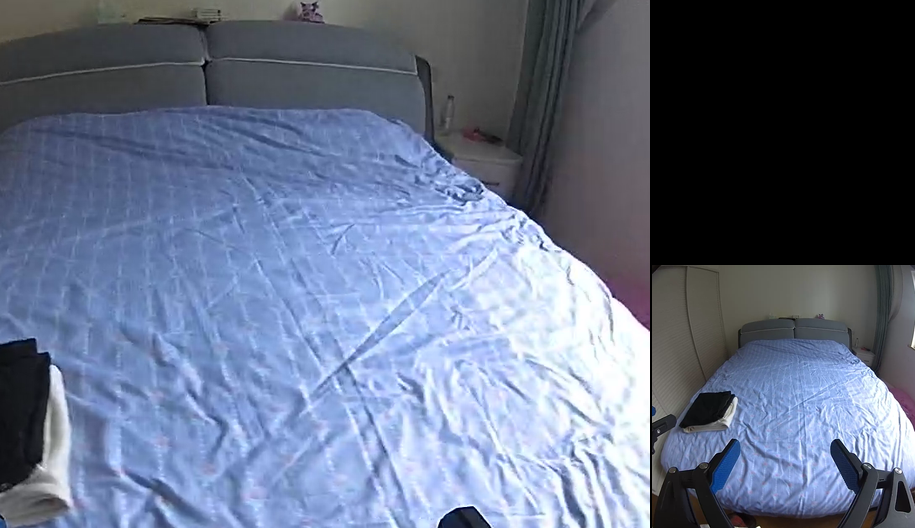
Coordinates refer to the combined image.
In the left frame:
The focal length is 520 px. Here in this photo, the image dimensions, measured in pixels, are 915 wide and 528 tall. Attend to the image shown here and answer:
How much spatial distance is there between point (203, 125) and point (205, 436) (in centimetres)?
125.9

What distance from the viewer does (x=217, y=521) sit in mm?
505

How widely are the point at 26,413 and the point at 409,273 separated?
0.761 m

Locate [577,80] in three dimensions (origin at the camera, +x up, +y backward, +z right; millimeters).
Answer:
(886, -2101, 1196)

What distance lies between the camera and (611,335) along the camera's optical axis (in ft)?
3.215

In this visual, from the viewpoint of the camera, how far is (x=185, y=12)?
2.000 m

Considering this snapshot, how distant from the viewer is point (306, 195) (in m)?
1.323

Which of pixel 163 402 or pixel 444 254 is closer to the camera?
pixel 163 402

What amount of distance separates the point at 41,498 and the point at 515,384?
2.327ft

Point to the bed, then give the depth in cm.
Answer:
(271, 383), 70.5 cm

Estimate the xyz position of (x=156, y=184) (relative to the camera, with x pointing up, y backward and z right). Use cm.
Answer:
(21.5, -128.3, -42.6)

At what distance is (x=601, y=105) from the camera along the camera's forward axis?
1.985 metres

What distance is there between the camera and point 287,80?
1917 mm

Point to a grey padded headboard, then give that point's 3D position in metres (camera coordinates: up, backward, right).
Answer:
(200, 65), at (0.789, -1.866, -0.444)

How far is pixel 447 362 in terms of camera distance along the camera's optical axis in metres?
0.810

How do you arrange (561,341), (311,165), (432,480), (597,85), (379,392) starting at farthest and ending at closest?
1. (597,85)
2. (311,165)
3. (561,341)
4. (379,392)
5. (432,480)

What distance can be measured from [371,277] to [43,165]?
40.00 inches

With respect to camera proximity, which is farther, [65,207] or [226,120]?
[226,120]

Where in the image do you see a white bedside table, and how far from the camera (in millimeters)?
(481,161), 2354 millimeters

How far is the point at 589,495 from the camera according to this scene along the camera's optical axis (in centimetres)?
61.3
